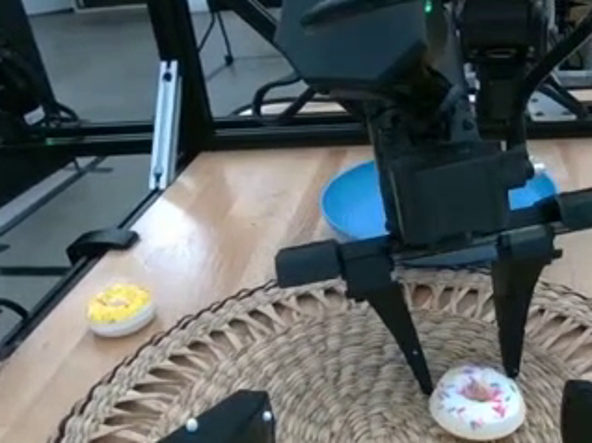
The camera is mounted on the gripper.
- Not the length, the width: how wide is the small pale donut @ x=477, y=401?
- 47 mm
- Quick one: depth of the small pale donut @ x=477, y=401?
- 302 mm
